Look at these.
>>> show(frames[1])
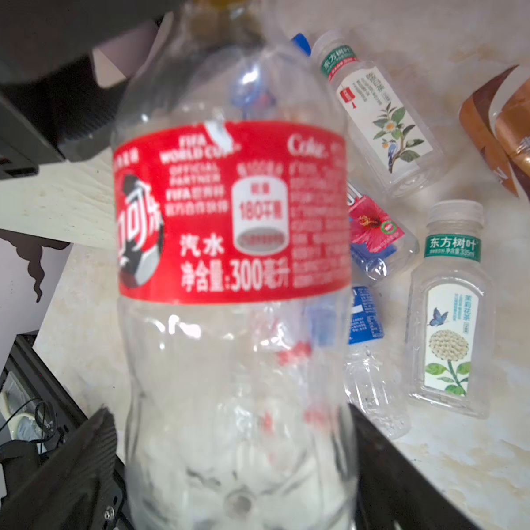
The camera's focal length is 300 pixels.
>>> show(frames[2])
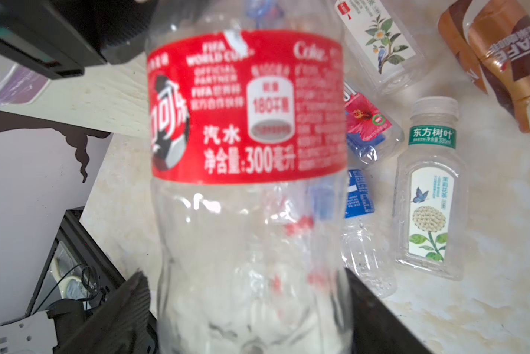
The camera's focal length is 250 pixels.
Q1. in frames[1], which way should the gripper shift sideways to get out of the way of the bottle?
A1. left

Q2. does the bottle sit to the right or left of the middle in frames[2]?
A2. right

